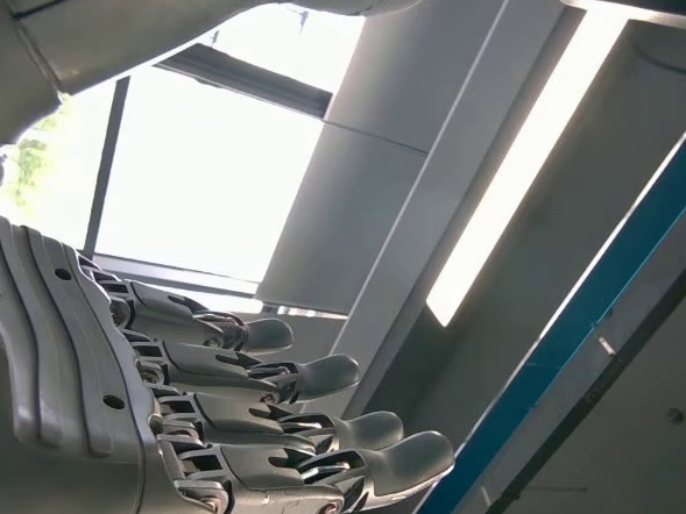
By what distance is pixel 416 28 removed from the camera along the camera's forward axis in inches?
66.94

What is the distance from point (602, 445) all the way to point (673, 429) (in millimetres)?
225

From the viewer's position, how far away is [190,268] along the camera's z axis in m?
2.127

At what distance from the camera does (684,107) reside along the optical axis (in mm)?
1507

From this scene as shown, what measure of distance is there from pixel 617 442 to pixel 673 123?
102.0 cm

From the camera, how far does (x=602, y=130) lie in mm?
1681

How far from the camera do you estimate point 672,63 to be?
1.520 metres

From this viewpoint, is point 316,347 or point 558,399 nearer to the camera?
point 558,399

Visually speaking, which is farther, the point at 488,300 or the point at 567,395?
the point at 488,300

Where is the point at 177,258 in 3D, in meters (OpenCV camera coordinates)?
(-0.699, 0.008, 2.095)

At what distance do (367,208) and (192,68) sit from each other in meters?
0.821

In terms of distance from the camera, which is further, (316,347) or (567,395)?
(316,347)

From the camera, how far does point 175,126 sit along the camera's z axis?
1841 millimetres

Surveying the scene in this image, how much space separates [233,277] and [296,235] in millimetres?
413

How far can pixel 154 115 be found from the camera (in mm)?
1808

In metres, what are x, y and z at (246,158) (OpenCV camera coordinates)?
(-0.381, -0.386, 1.959)

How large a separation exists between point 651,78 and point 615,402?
1037mm

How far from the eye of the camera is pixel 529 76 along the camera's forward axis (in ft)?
5.877

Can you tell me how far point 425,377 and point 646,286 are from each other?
3.701ft

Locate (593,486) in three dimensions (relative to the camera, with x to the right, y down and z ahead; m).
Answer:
(0.838, 0.772, 1.688)

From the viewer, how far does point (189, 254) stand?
2098 mm
